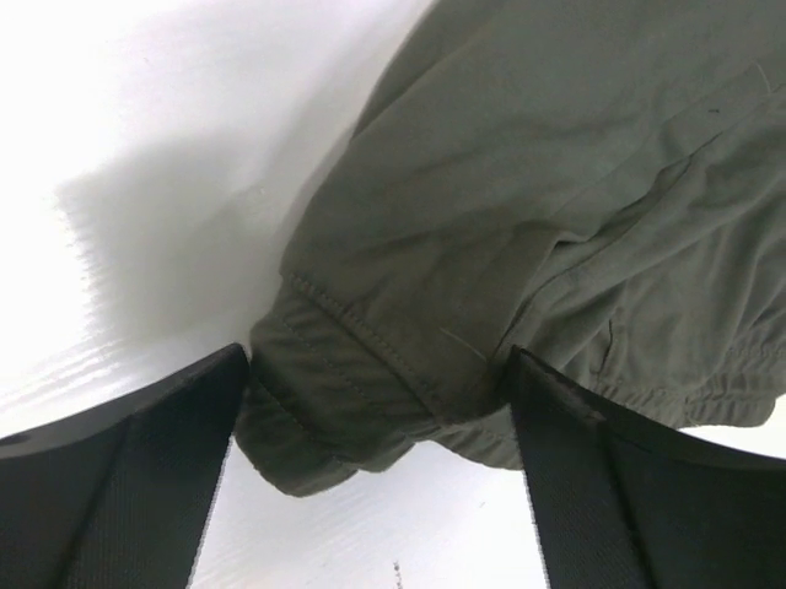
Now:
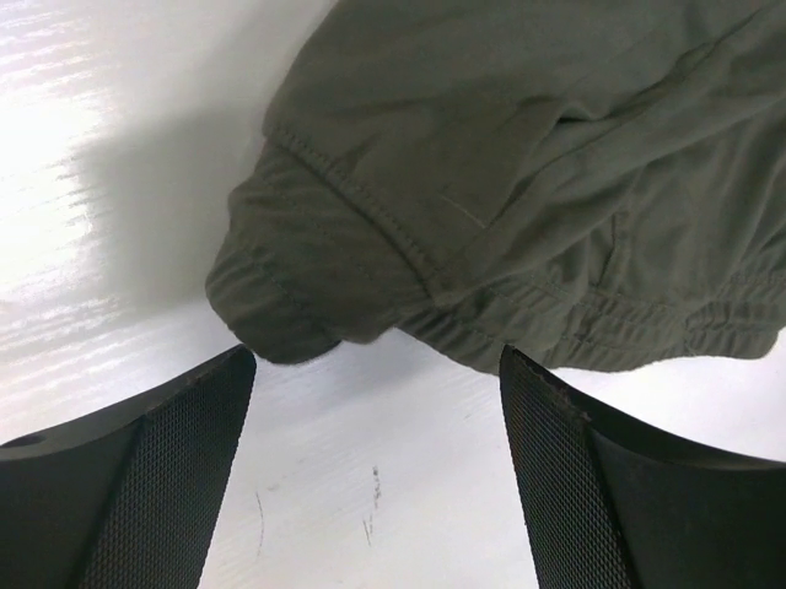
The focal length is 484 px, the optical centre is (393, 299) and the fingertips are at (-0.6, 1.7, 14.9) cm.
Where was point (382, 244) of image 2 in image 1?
[394, 383]
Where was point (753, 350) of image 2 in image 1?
[753, 417]
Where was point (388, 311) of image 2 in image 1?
[402, 443]
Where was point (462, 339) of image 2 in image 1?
[472, 438]
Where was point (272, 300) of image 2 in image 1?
[294, 440]
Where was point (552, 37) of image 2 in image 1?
[537, 172]
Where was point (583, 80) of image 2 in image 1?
[572, 202]
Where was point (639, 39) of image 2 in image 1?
[620, 163]
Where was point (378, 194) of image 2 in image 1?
[389, 338]
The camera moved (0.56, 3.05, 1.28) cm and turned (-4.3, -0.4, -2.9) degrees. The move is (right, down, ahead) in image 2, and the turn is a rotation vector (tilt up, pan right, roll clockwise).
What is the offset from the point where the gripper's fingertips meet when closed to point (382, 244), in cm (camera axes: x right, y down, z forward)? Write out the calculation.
Same point in image 1: (394, 383)
Lens distortion: small
With the camera's turn undone = (394, 383) rotated by (4.3, 0.4, 2.9) degrees = (394, 346)
Disparity in y = 346 - 244 = 102 px
Pixels from centre = 346 - 299 = 47 px
Depth = (focal length × move down - pixels from centre × move ahead) / disparity = (484 × 3.05 - 47 × 1.28) / 102 = (1476.2 - 60.16) / 102 = 1416.04 / 102 = 13.9 cm
Right of the camera = (x - centre x) × depth / focal length = (382 - 393) × 13.9 / 484 = -0.3 cm
Down from the camera = (y - centre y) × depth / focal length = (244 - 299) × 13.9 / 484 = -1.6 cm
From the fingertips = (right, down, depth) - fingertips = (-0.3, -1.6, 13.9) - (-0.6, 1.7, 14.9) = (0.3, -3.3, -1.0) cm
If I closed now, would that point be between the fingertips? no
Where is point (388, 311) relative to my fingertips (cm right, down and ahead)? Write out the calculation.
Same point in image 1: (402, 443)
Lens distortion: small
With the camera's turn undone = (402, 443) rotated by (4.3, 0.4, 2.9) degrees = (399, 405)
Disparity in y = 405 - 311 = 94 px
Pixels from centre = 405 - 299 = 106 px
Depth = (focal length × move down - pixels from centre × move ahead) / disparity = (484 × 3.05 - 106 × 1.28) / 94 = (1476.2 - 135.68) / 94 = 1340.52 / 94 = 14.3 cm
Right of the camera = (x - centre x) × depth / focal length = (388 - 393) × 14.3 / 484 = -0.1 cm
Down from the camera = (y - centre y) × depth / focal length = (311 - 299) × 14.3 / 484 = 0.4 cm
From the fingertips = (right, down, depth) - fingertips = (-0.1, 0.4, 14.3) - (-0.6, 1.7, 14.9) = (0.5, -1.3, -0.6) cm
If I closed now, would that point be between the fingertips? maybe
